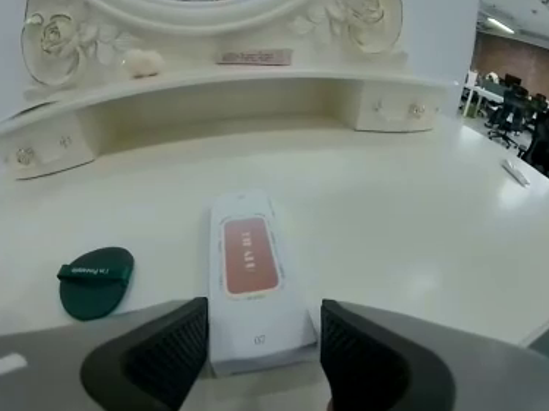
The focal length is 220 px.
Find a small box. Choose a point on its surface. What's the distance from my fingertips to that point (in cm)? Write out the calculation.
Where the fingertips would meet: at (254, 296), depth ≈ 10.7 cm
Small box: at (261, 321), depth ≈ 9.6 cm
Forward = object depth − fingertip depth = 9.6 − 10.7 = -1.1 cm
Right of the fingertips ≈ 0.4 cm
Down from the fingertips ≈ 0.8 cm
Total distance = √(forward² + right² + down²) = √((-1.1)² + 0.4² + 0.8²) = 1.4 cm
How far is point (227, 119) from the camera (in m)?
0.361
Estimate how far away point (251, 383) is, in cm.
8.2
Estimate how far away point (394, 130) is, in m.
0.308
